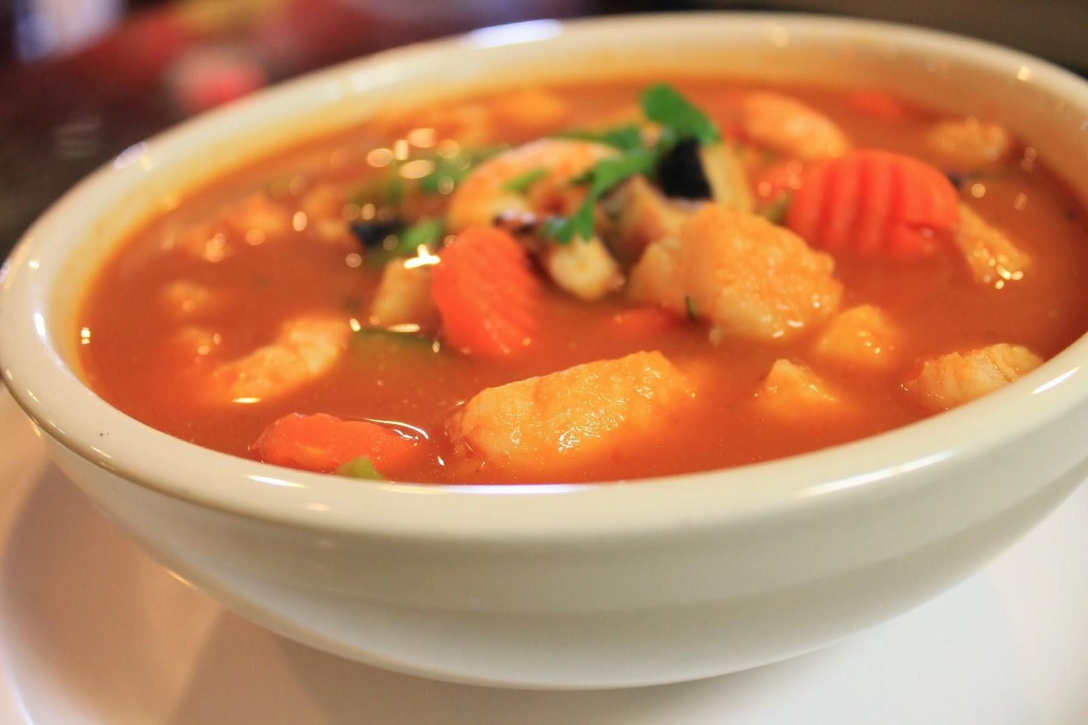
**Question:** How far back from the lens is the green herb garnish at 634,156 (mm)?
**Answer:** 301

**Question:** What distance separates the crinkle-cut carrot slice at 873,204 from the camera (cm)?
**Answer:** 28.6

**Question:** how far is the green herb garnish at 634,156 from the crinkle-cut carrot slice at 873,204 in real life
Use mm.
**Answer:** 47

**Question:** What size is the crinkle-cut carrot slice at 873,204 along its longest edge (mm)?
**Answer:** 31

